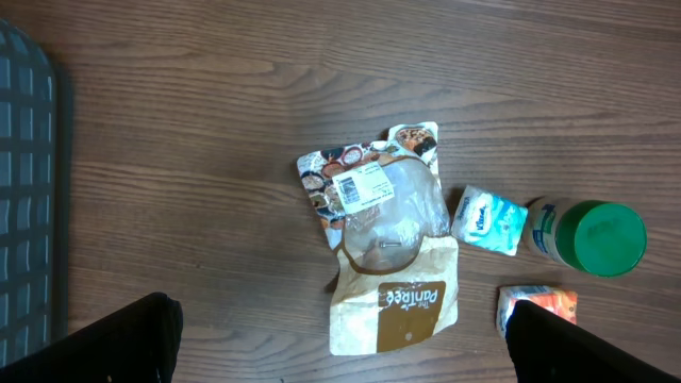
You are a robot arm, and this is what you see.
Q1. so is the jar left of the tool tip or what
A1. nope

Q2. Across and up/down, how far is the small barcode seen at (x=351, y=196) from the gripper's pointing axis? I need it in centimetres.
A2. 0.9 cm right; 7.0 cm down

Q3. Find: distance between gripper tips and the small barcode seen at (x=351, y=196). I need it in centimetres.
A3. about 22.2 cm

